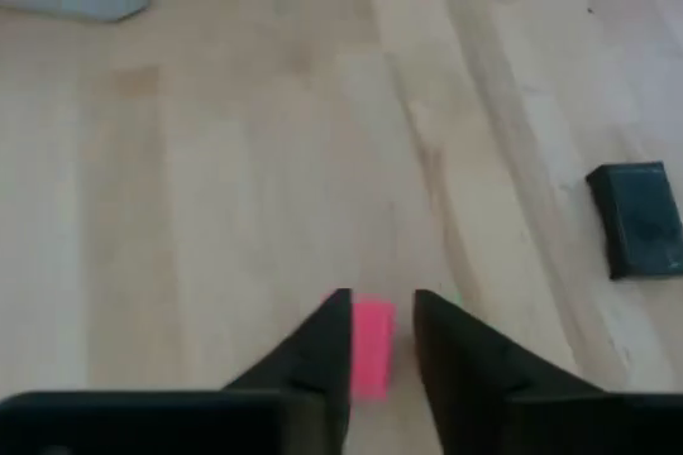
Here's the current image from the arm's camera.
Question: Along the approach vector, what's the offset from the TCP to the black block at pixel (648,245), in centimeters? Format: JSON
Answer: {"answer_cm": 9.4}

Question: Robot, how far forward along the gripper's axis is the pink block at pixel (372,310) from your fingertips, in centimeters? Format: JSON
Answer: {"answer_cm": 5.8}

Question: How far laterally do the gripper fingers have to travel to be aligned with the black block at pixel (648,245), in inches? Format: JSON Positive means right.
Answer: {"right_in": 5.6}

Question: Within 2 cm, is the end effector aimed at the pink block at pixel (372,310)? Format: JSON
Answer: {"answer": false}

